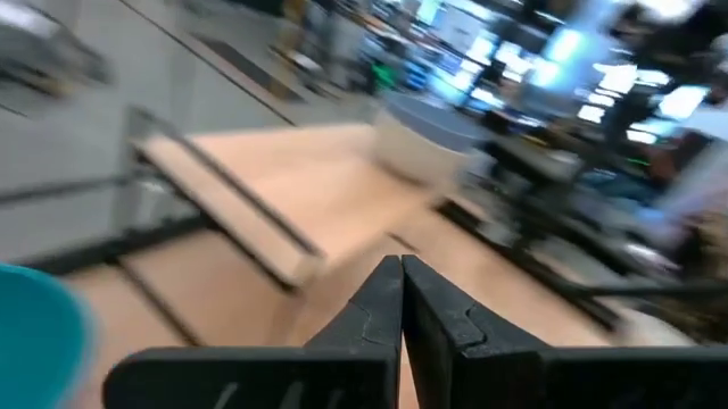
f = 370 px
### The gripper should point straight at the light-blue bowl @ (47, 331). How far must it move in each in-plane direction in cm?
Translate 24.4 centimetres to the left and 11.9 centimetres down.

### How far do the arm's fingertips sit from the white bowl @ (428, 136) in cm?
About 36.3 centimetres from the white bowl @ (428, 136).

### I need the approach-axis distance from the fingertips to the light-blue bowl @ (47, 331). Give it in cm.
It's 12.2 centimetres.

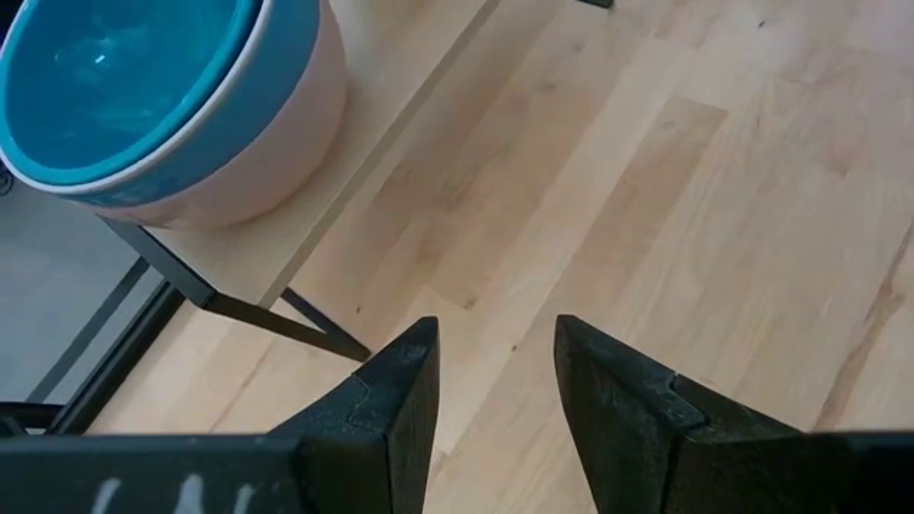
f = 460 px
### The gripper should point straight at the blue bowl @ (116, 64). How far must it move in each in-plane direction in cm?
Translate 18.7 centimetres to the left and 7.0 centimetres up.

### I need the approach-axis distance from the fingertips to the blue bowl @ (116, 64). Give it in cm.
It's 15.7 centimetres.

